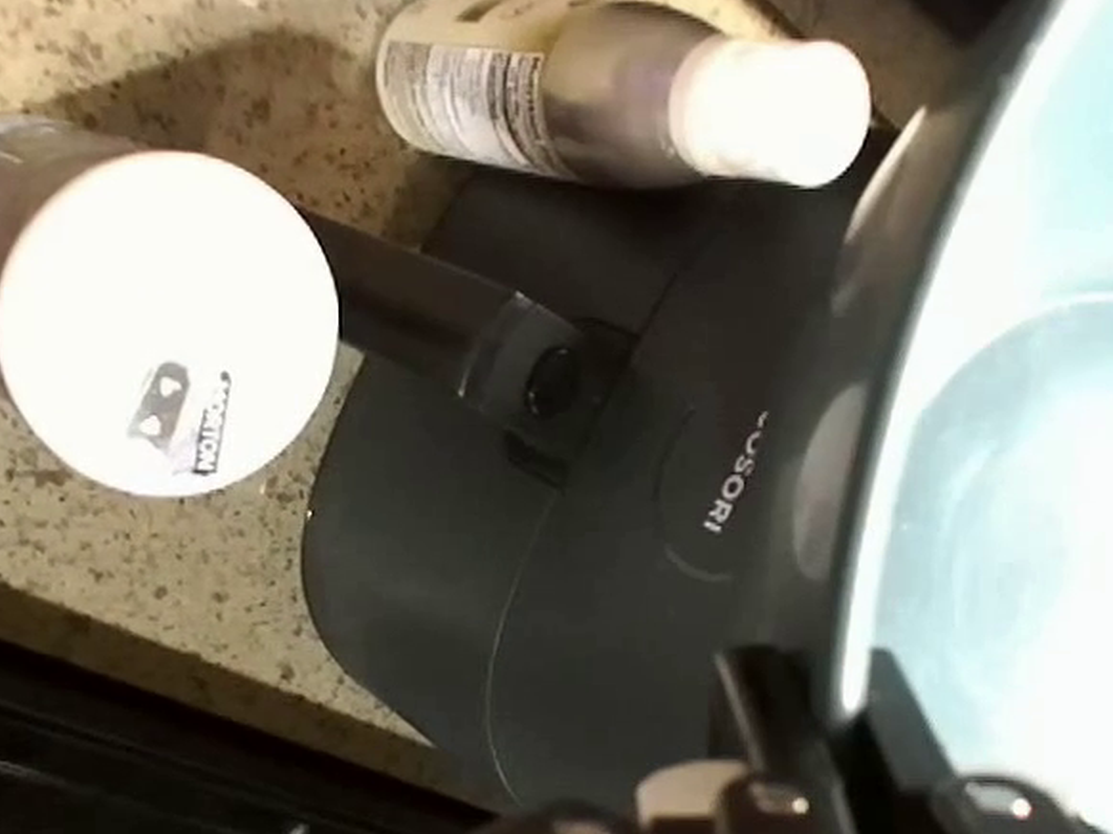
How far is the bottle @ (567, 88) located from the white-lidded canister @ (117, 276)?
~14.0 centimeters
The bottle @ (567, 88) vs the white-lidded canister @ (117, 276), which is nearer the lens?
the white-lidded canister
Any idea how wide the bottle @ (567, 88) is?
~4.9 centimeters
